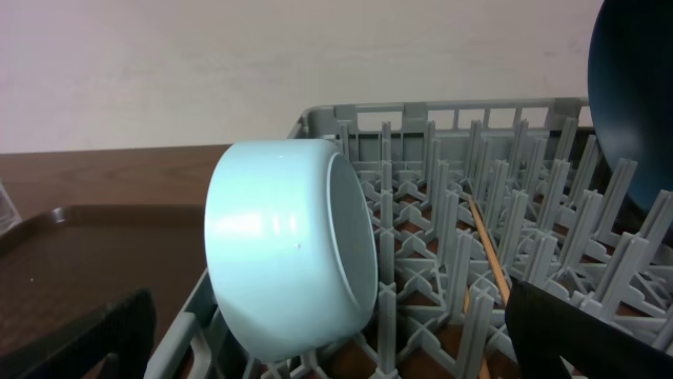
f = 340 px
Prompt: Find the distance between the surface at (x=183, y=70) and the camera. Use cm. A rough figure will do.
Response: Close to 58 centimeters.

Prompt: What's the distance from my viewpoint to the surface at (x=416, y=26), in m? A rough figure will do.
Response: I'd say 0.52 meters.

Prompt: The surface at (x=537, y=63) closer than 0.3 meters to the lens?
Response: no

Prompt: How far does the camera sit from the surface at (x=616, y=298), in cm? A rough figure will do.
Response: It's roughly 24 centimeters from the lens.

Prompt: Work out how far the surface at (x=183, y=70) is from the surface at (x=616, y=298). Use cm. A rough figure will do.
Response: approx 64 centimeters

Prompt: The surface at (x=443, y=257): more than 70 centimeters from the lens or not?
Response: no

